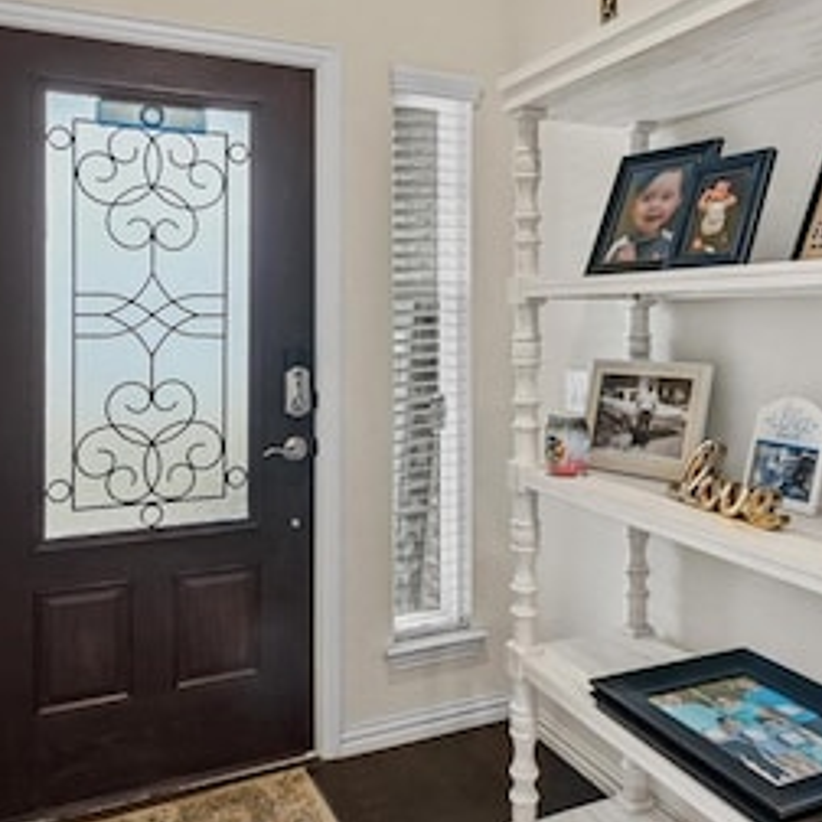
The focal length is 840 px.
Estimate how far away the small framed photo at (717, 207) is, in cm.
174.3
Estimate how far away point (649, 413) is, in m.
1.990
